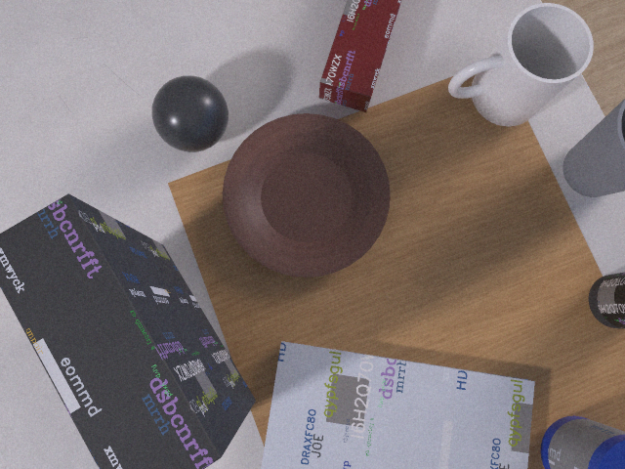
Which is nearer to the camera, would you say: the box seen at x=122, y=339 or the mug seen at x=540, y=51?
A. the box
B. the mug
Answer: A
Depth estimate for the spot at x=418, y=421, please.
A. 45.6 centimeters
B. 24.3 centimeters
Answer: A
Check whether the distance from the camera to the plate seen at x=306, y=194 is below 80 centimeters.
A. Yes
B. No
Answer: A
Estimate how far from the lens the ball seen at x=189, y=113 is.
A. 44.6 centimeters
B. 68.8 centimeters
Answer: A
